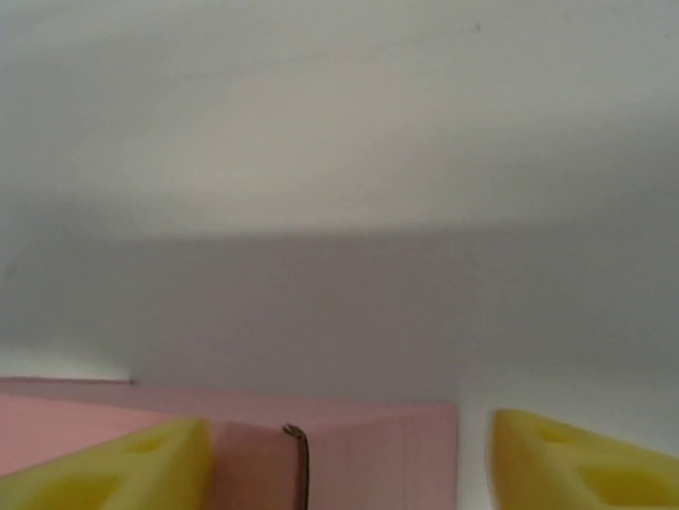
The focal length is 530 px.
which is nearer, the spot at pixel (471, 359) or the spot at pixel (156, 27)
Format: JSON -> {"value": "spot at pixel (471, 359)"}
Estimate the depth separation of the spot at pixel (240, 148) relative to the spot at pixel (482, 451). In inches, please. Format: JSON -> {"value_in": 3.0}
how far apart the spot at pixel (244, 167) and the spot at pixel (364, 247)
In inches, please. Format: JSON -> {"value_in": 3.0}
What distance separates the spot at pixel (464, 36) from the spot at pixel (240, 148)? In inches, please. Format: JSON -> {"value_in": 4.4}
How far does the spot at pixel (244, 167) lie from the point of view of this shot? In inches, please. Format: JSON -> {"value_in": 9.6}
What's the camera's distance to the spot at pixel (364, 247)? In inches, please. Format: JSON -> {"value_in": 8.1}
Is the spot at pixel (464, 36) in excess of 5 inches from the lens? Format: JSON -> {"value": true}
